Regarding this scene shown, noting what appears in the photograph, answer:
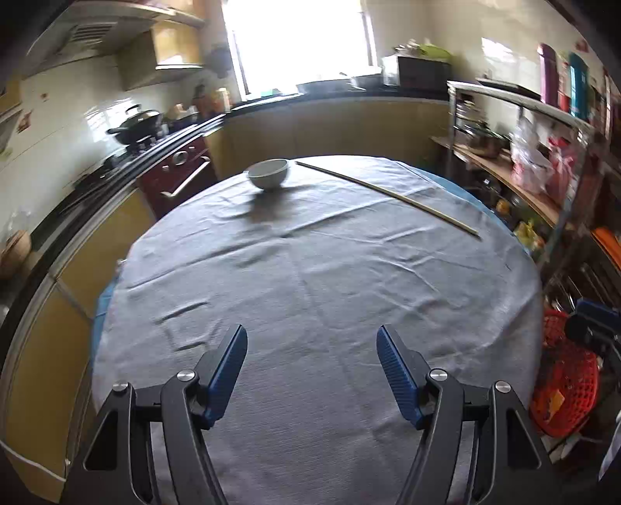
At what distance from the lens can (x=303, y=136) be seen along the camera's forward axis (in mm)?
1381

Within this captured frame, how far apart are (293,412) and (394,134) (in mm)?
1626

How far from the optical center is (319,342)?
270mm

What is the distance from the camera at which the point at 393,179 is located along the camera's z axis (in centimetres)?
54.2

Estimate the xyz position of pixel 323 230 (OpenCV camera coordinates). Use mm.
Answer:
(25, -65, 425)

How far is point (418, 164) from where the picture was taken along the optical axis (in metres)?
1.462

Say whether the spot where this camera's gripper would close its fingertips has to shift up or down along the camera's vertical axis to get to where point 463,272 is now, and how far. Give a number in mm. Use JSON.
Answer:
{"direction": "up", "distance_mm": 25}

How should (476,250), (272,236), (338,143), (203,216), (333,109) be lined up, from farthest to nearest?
(338,143)
(333,109)
(203,216)
(272,236)
(476,250)

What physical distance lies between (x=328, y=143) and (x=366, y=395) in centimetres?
151.7

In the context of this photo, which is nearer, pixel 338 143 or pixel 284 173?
pixel 284 173

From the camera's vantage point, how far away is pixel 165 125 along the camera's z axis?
1248 millimetres

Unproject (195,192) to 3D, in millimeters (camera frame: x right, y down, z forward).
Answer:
(-523, -340, 963)

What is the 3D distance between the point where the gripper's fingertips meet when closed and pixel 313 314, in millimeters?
170

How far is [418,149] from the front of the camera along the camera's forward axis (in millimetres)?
1383

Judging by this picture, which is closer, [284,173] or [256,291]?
[256,291]

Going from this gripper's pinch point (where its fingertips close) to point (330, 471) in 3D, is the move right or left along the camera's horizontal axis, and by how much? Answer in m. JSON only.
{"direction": "right", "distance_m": 0.020}

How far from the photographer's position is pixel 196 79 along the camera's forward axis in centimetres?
140.2

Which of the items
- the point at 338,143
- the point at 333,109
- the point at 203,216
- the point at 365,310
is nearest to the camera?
the point at 365,310

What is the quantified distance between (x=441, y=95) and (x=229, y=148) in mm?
1503

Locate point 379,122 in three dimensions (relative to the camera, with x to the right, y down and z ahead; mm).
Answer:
(449, -929, 1294)

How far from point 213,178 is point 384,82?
56.96 inches

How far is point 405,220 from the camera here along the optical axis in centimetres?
41.6

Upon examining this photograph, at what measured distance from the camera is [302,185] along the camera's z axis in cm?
57.6

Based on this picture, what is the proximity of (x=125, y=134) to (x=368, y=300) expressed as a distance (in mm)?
1291

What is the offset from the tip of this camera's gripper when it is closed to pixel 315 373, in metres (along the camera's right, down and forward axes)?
(0.007, 0.082, 0.111)

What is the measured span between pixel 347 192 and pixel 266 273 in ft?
0.921
